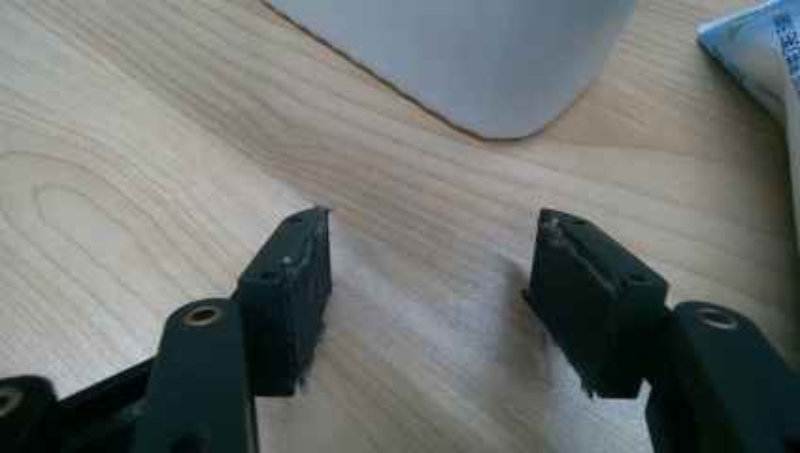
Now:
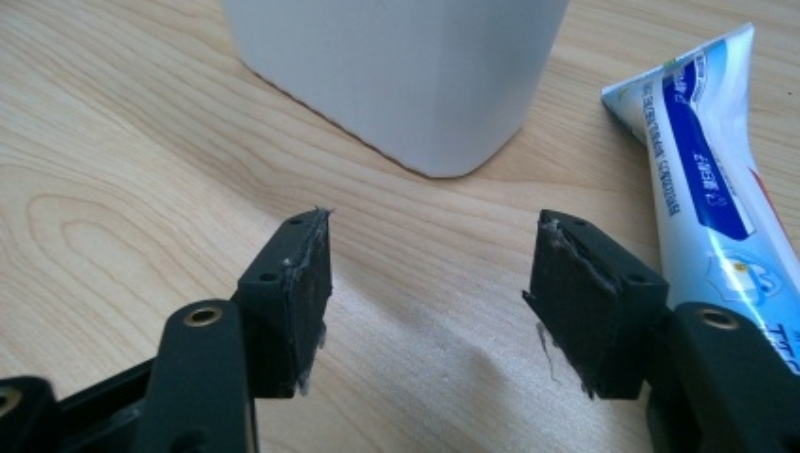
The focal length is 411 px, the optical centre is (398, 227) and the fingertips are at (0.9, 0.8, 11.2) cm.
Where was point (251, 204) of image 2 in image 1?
[261, 169]
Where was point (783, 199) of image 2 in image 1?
out of view
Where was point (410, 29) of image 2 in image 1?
out of view
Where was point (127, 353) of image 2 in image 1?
[109, 357]
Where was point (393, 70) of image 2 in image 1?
out of view
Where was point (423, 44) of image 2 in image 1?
out of view
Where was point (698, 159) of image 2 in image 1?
out of view
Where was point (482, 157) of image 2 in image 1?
[548, 117]
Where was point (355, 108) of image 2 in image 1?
[390, 55]
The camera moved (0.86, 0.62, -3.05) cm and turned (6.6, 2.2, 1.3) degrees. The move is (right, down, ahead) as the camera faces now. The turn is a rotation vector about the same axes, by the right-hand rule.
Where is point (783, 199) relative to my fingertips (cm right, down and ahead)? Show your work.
Match in image 1: out of view, so can't triangulate
Depth by eye ≈ 16.5 cm
Right of the camera ≈ 15.6 cm
Down from the camera ≈ -1.2 cm
Offset = (right, down, depth) - fingertips = (15.6, -1.2, 16.5) - (0.9, 0.8, 11.2) = (14.7, -2.0, 5.3) cm
Between the fingers? no
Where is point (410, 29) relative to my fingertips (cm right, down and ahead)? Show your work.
Match in image 1: out of view, so can't triangulate
Depth by eye ≈ 11.8 cm
Right of the camera = (x - centre x) * depth / focal length = (410 - 398) * 11.8 / 411 = 0.3 cm
Down from the camera = (y - centre y) * depth / focal length = (29 - 227) * 11.8 / 411 = -5.7 cm
Offset = (right, down, depth) - fingertips = (0.3, -5.7, 11.8) - (0.9, 0.8, 11.2) = (-0.6, -6.5, 0.6) cm
Between the fingers? no
